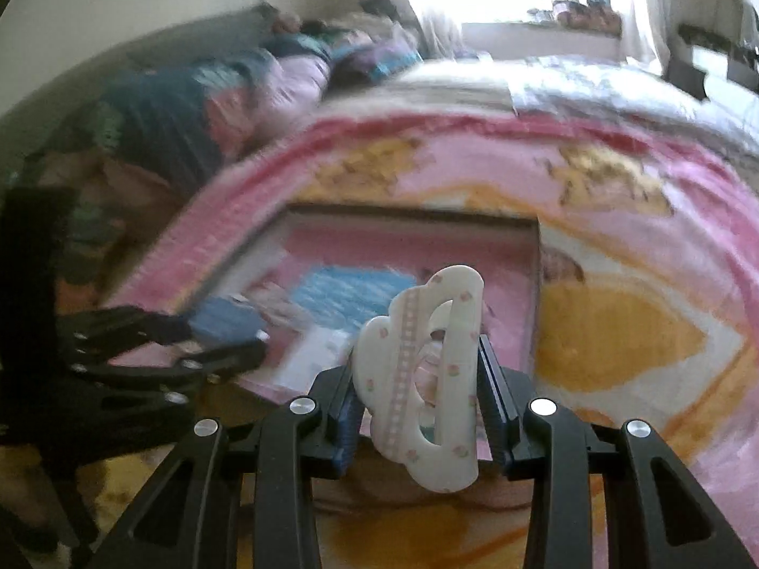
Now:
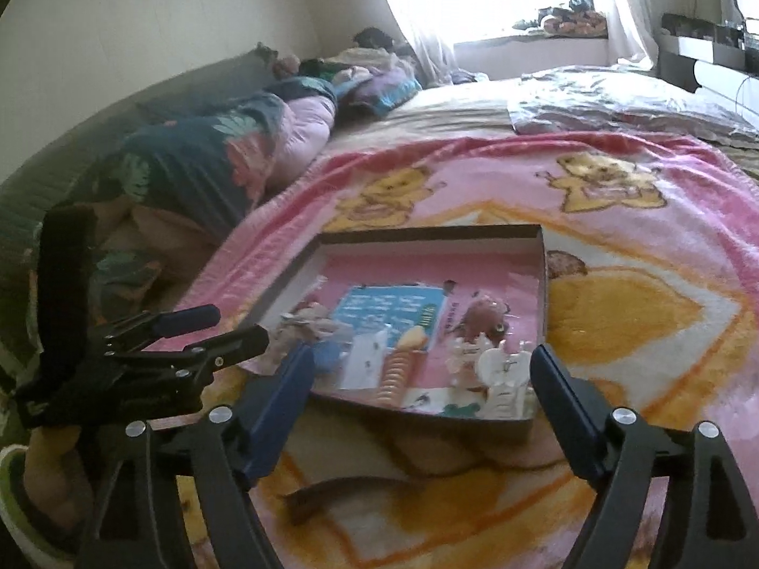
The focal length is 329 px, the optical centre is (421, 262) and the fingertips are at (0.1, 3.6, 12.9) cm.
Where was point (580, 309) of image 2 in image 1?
[574, 322]
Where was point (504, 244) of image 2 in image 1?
[494, 234]
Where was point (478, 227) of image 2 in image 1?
[466, 213]
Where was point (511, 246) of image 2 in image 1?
[502, 237]
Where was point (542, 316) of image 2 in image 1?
[531, 325]
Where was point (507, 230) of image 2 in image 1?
[498, 219]
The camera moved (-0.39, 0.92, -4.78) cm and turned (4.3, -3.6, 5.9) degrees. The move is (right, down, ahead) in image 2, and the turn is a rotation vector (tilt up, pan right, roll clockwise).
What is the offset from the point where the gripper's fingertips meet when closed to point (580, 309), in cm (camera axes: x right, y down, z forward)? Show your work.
Same point in image 1: (574, 322)
Lens distortion: too large to triangulate
Estimated depth ≈ 28.0 cm
Right of the camera ≈ 14.8 cm
Down from the camera ≈ 4.4 cm
From the fingertips = (right, down, depth) − fingertips = (14.8, 4.4, 28.0) − (0.1, 3.6, 12.9) = (14.7, 0.8, 15.1) cm
Between the fingers? no
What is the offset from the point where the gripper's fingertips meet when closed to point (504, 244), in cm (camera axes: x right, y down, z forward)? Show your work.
Same point in image 1: (494, 234)
Lens distortion: too large to triangulate
Estimated depth ≈ 36.4 cm
Right of the camera ≈ 9.4 cm
Down from the camera ≈ -2.0 cm
From the fingertips = (right, down, depth) − fingertips = (9.4, -2.0, 36.4) − (0.1, 3.6, 12.9) = (9.3, -5.6, 23.5) cm
Between the fingers? no
